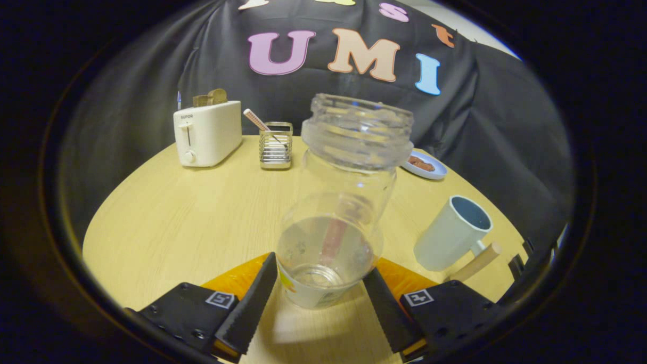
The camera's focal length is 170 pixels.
<question>For this image, determine the depth of the surface at column 272, row 193. In mm, please.</question>
<answer>299 millimetres, roughly.</answer>
<question>depth of the surface at column 231, row 178
In mm, please.</question>
<answer>The depth is 325 millimetres.</answer>
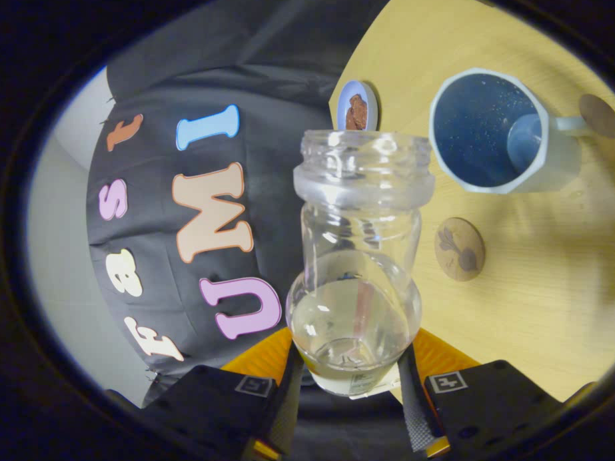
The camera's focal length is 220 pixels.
<question>For this image, determine the depth of the surface at column 424, row 310. In mm, please.</question>
<answer>329 millimetres, roughly.</answer>
<question>depth of the surface at column 401, row 130
In mm, please.</question>
<answer>The depth is 302 millimetres.</answer>
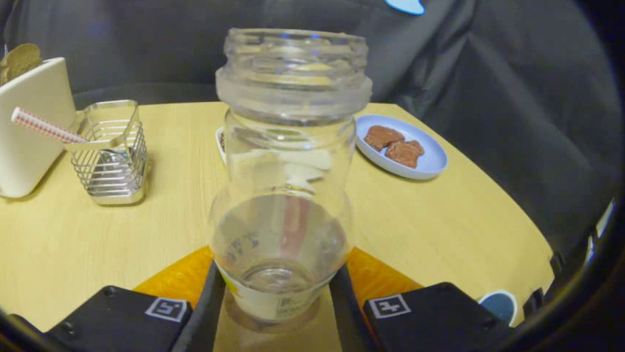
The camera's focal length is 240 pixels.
<question>For this image, determine the depth of the surface at column 154, row 267. In mm, please.</question>
<answer>164 millimetres, roughly.</answer>
<question>depth of the surface at column 354, row 187
In mm, please.</question>
<answer>The depth is 327 millimetres.</answer>
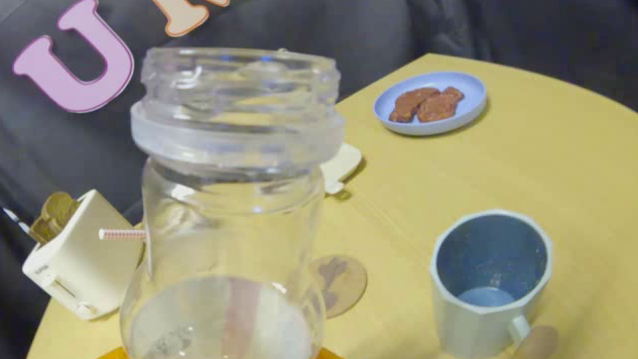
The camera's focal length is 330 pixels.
<question>For this image, determine the depth of the surface at column 42, row 108. In mm, please.</question>
<answer>600 millimetres, roughly.</answer>
<question>depth of the surface at column 442, row 249
In mm, please.</question>
<answer>The depth is 198 millimetres.</answer>
